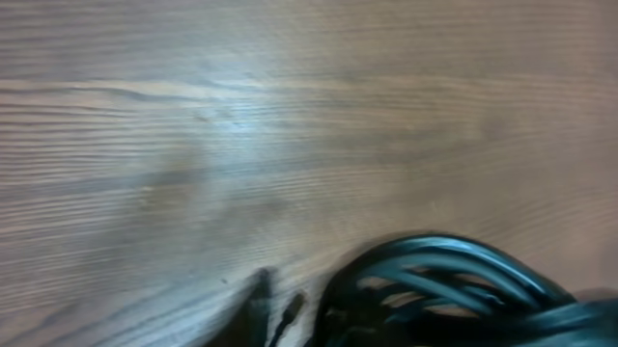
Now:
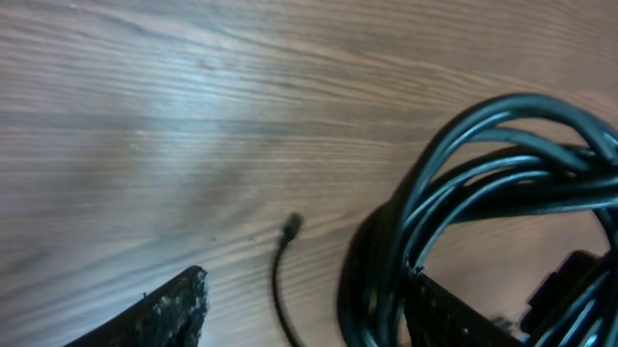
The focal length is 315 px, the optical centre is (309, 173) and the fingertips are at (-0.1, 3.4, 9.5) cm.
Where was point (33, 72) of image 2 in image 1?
[50, 149]
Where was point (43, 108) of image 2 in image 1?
[61, 178]
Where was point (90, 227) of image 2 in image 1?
[110, 280]
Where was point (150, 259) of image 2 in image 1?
[166, 305]
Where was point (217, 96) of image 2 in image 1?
[215, 145]
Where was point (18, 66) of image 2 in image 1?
[37, 145]
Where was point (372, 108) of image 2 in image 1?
[375, 131]
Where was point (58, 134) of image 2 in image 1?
[75, 199]
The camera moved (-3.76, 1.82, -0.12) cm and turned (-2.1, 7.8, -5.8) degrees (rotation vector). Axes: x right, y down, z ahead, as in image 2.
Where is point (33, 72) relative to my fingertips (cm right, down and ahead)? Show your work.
Match in image 1: (50, 149)
Lens distortion: small
With the camera's turn undone = (50, 149) rotated by (2.1, -7.8, 5.8) degrees = (-28, 101)
Shift in x = -28 - 33 = -61 px
Pixels from centre = -28 - 309 = -337 px
Depth = (focal length * move right - pixels from centre * move ahead) / shift = (315 * (-3.76) - (-337) * (-0.12)) / (-61) = (-1184.4 - 40.44) / (-61) = -1224.84 / (-61) = 20.1 cm
Right of the camera ≈ -17.9 cm
Down from the camera ≈ -6.5 cm
From the fingertips = (right, down, depth) - fingertips = (-17.9, -6.5, 20.1) - (-0.1, 3.4, 9.5) = (-17.8, -9.9, 10.6) cm
Between the fingers? no
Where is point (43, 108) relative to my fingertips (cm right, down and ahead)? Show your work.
Match in image 1: (61, 178)
Lens distortion: small
With the camera's turn undone = (61, 178) rotated by (2.1, -7.8, 5.8) degrees = (-16, 136)
Shift in x = -16 - 43 = -59 px
Pixels from centre = -16 - 309 = -325 px
Depth = (focal length * move right - pixels from centre * move ahead) / shift = (315 * (-3.76) - (-325) * (-0.12)) / (-59) = (-1184.4 - 39) / (-59) = -1223.4 / (-59) = 20.7 cm
Right of the camera ≈ -17.7 cm
Down from the camera ≈ -4.4 cm
From the fingertips = (right, down, depth) - fingertips = (-17.7, -4.4, 20.7) - (-0.1, 3.4, 9.5) = (-17.6, -7.8, 11.2) cm
Between the fingers? no
